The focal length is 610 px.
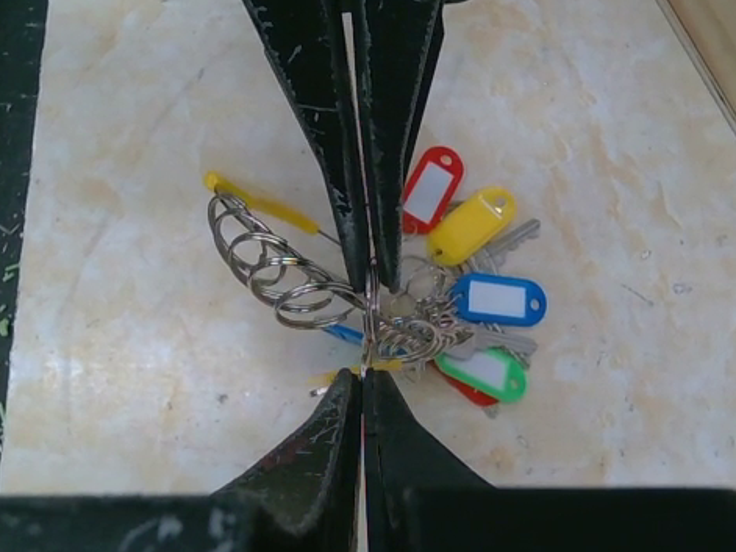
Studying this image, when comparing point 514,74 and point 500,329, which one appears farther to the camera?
point 514,74

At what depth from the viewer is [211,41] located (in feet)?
0.975

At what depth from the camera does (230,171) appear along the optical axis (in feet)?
0.931

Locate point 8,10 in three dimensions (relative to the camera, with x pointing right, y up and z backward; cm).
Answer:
(-17.4, 12.8, -30.3)

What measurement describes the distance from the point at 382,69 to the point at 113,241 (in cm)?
18.4

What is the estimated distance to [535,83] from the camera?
1.050 feet

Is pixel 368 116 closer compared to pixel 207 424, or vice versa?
pixel 368 116

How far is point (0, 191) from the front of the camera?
28.2 cm

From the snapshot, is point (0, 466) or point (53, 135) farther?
point (53, 135)

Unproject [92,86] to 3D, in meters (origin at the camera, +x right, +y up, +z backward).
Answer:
(-0.125, 0.086, -0.283)

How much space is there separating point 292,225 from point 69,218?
9.6 centimetres

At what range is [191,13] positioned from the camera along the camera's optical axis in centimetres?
29.9

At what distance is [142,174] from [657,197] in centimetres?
25.4

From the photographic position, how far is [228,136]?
28.7 centimetres

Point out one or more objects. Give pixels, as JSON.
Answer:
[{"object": "keyring", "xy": [275, 269]}]

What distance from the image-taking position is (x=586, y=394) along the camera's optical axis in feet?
0.936

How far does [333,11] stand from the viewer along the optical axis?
12.0cm

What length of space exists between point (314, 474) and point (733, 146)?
33.8 centimetres
